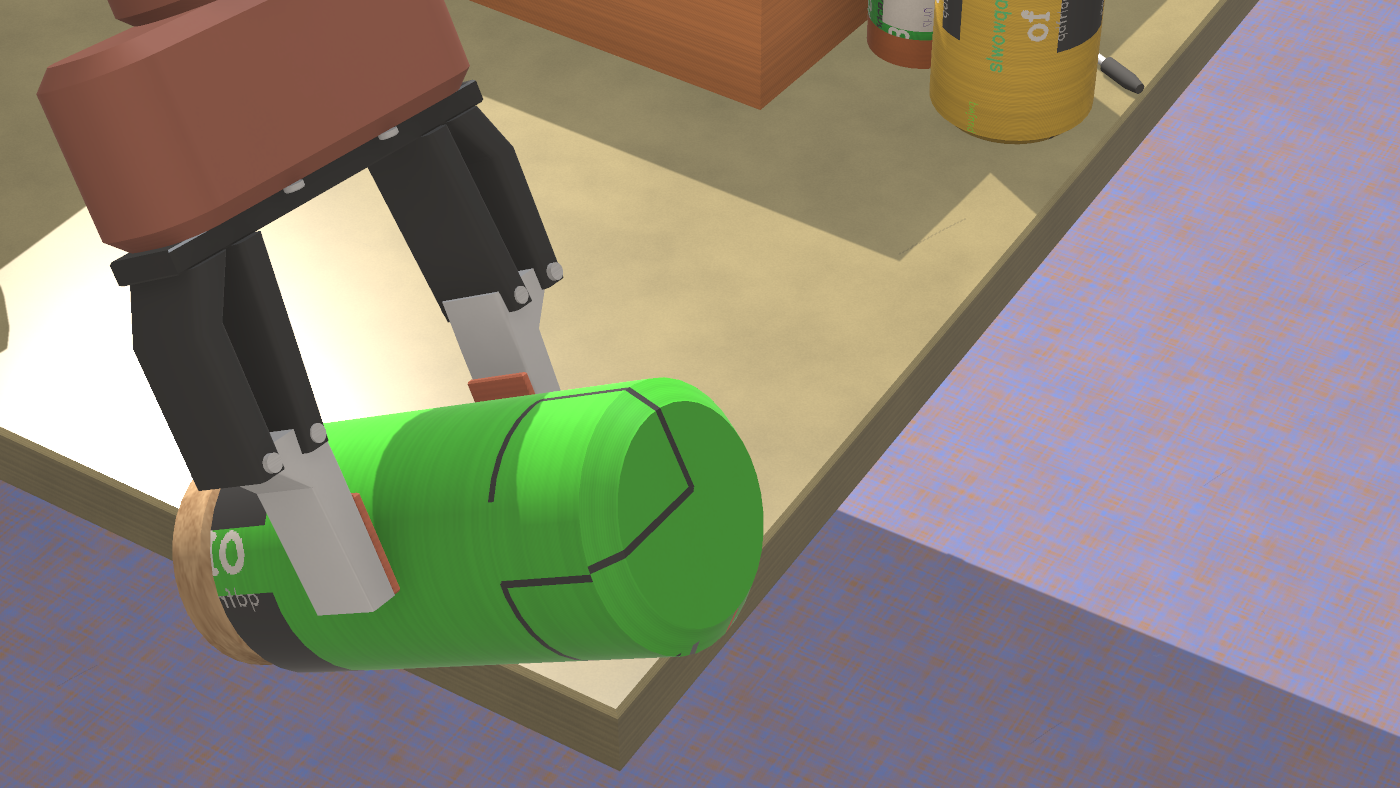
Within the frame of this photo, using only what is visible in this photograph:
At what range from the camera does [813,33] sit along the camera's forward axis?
3.616 feet

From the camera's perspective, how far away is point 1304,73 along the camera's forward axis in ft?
7.931

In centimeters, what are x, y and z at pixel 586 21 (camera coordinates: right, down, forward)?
(-5.1, -16.8, 112.0)

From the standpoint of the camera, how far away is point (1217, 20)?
115.4 centimetres

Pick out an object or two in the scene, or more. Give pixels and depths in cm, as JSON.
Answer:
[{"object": "plug", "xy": [1120, 74], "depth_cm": 109.4}]

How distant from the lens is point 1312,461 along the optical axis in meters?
1.990

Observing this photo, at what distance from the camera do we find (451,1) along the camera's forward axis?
1157 mm

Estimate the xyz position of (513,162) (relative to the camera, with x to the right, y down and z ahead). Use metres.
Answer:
(-0.047, -0.058, 0.622)

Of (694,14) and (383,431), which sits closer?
(383,431)

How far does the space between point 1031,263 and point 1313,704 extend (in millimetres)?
861

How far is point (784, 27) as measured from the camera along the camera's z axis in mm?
1077

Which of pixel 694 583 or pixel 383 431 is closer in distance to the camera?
pixel 694 583

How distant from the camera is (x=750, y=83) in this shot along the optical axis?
1081mm

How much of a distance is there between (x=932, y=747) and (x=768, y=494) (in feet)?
2.959

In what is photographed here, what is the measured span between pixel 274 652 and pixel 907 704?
1.209 metres

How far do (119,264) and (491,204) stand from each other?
0.110 metres

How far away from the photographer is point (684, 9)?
1.080 metres
